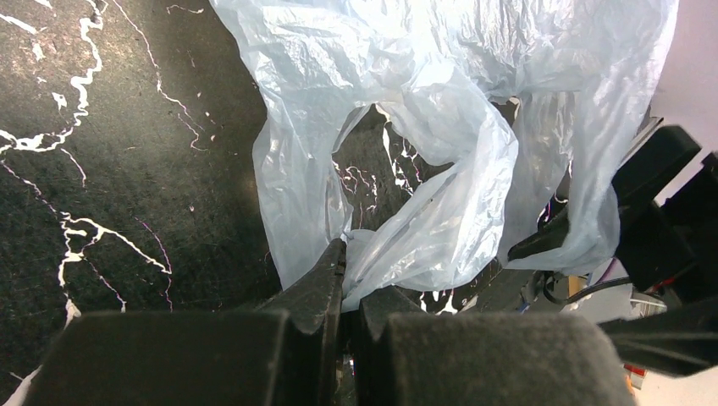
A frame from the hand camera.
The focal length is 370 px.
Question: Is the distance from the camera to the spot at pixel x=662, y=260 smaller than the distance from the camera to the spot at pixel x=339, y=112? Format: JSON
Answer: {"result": false}

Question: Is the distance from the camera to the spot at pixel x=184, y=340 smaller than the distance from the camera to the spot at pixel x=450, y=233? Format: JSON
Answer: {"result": true}

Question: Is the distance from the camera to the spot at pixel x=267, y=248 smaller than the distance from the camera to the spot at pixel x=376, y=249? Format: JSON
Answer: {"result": false}

